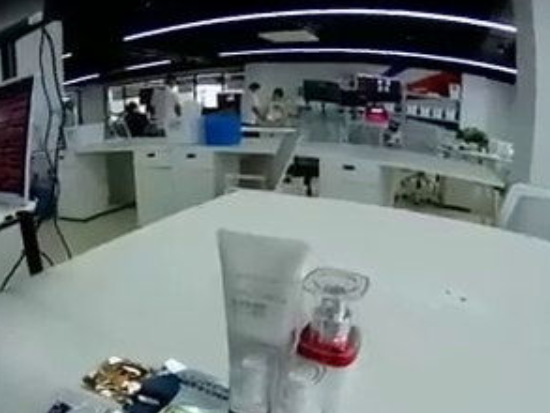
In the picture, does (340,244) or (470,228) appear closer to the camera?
(340,244)

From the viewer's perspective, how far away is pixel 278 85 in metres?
5.92

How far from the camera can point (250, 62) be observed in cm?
593.6

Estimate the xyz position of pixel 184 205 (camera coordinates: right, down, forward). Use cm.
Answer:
(-70.4, -1.7, 306.7)

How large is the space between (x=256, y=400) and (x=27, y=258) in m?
0.78

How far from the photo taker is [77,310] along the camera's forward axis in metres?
0.51

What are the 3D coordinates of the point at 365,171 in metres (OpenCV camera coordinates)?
(0.572, -0.235, 2.483)

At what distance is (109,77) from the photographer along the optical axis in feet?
18.39

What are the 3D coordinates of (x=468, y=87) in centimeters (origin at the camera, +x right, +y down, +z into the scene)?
(286.3, -189.5, 522.2)

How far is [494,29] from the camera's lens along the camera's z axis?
416.9 centimetres

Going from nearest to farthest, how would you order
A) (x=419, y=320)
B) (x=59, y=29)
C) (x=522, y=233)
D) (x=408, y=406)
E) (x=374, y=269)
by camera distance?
(x=408, y=406)
(x=419, y=320)
(x=374, y=269)
(x=522, y=233)
(x=59, y=29)

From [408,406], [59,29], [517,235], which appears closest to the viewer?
[408,406]

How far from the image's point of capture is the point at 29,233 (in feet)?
2.51

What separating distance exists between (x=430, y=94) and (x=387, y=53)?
874mm

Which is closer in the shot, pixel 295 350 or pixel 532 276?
pixel 295 350

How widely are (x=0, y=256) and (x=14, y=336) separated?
1.94 m

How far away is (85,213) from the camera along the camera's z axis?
145.71 inches

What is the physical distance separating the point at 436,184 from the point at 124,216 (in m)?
3.54

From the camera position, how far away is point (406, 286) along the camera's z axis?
623 mm

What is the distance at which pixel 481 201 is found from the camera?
4.23m

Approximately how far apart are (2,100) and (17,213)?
243mm

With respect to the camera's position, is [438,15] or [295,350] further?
[438,15]

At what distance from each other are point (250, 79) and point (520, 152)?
4.27m
